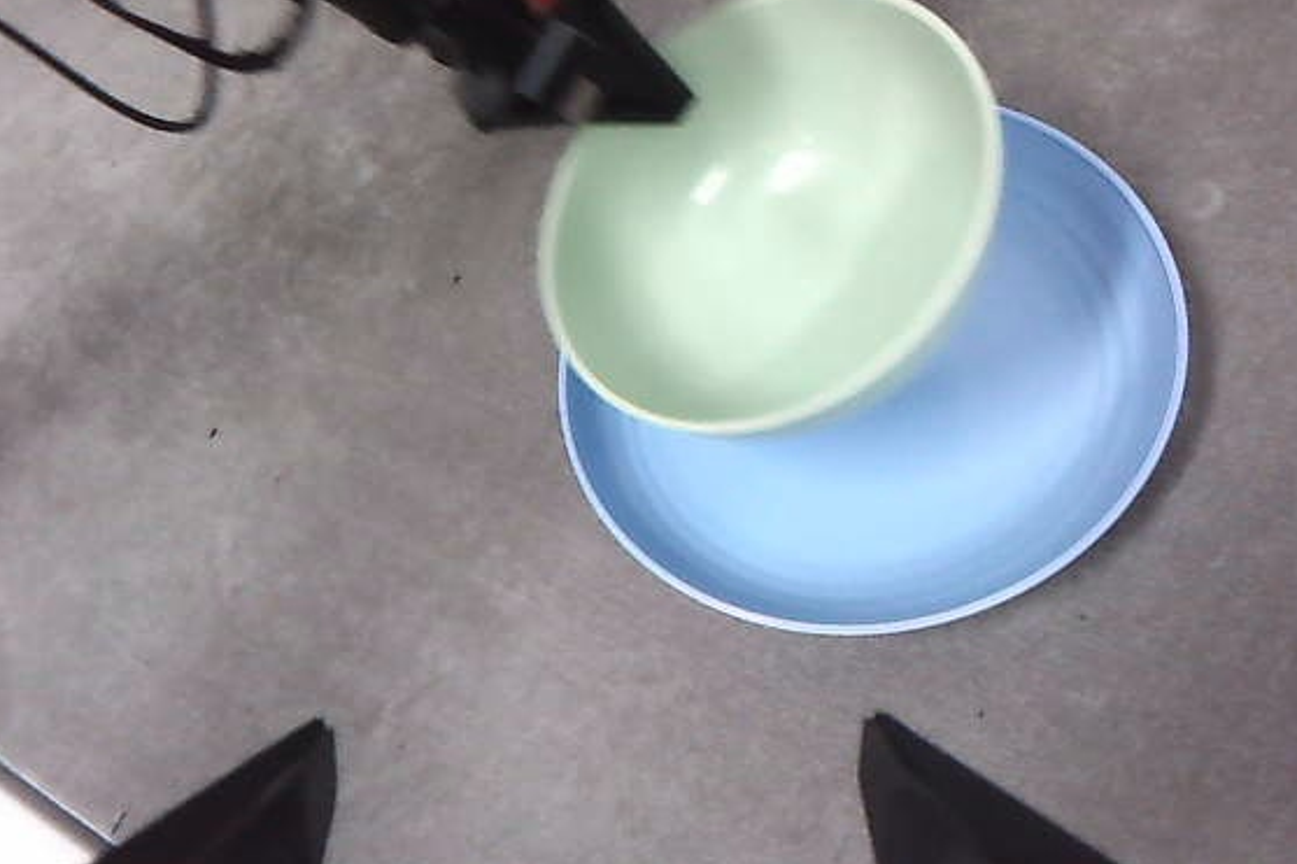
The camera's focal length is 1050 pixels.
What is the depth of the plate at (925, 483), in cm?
32.7
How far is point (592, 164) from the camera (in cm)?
33.9
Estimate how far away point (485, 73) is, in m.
0.308
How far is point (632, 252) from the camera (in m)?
0.350
